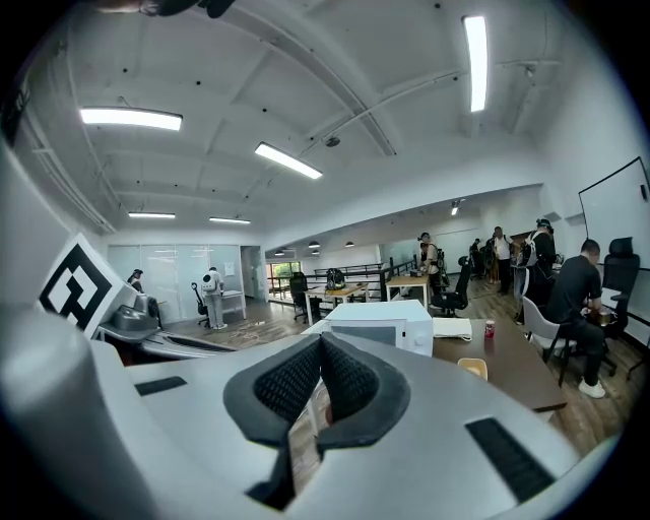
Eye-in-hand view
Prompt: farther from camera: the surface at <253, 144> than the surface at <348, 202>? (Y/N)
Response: N

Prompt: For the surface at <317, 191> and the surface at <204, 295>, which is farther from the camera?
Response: From the camera's viewpoint, the farther of the surface at <317, 191> and the surface at <204, 295> is the surface at <317, 191>.

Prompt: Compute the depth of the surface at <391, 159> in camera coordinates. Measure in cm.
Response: The distance from the camera to the surface at <391, 159> is 281 centimeters.

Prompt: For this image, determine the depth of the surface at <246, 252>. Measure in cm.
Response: The camera depth at the surface at <246, 252> is 553 centimeters.

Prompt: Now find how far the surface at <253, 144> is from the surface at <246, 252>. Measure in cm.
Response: The Euclidean distance from the surface at <246, 252> to the surface at <253, 144> measures 403 centimeters.

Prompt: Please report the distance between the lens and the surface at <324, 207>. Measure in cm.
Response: The estimated depth of the surface at <324, 207> from the camera is 395 centimeters.

